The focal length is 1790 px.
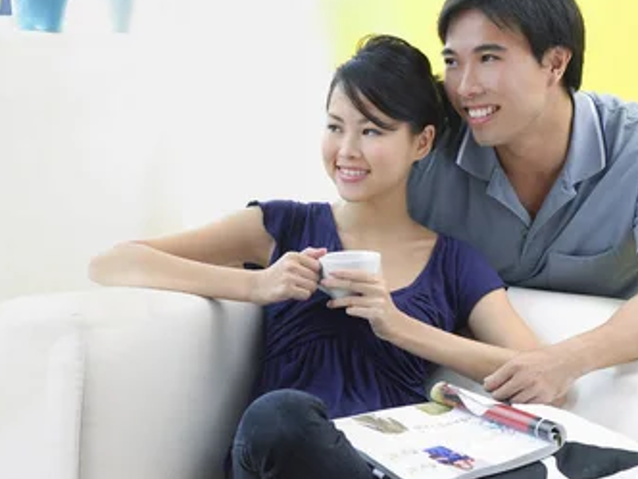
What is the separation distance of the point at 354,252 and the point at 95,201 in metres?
1.43

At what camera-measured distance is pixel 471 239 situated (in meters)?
2.92

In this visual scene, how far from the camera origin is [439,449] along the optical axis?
232cm

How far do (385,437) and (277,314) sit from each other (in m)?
0.40

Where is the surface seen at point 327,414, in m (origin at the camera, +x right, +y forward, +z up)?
(0.01, 2.51, -0.25)

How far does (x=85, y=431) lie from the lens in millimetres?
2404

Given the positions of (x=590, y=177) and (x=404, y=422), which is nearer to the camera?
(x=404, y=422)

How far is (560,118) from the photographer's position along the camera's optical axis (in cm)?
289

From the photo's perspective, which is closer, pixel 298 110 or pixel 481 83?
pixel 481 83

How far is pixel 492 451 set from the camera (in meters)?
2.32

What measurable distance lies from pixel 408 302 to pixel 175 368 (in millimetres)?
387

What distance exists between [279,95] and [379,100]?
164 cm

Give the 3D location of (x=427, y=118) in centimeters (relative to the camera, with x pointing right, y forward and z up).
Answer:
(17, 281, 19)

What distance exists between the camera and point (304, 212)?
282 centimetres

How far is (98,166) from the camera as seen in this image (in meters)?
3.82

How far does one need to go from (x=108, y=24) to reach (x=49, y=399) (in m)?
1.80

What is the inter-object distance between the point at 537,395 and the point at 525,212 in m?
0.43

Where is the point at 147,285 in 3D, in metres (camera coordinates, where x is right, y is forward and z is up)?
(-0.26, 2.67, -0.07)

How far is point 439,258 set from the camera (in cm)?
277

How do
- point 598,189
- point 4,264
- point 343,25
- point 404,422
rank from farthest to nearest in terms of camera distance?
1. point 343,25
2. point 4,264
3. point 598,189
4. point 404,422

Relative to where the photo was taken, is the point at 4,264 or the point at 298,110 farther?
the point at 298,110

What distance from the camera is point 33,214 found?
3.64 meters

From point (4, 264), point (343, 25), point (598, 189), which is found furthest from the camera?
point (343, 25)
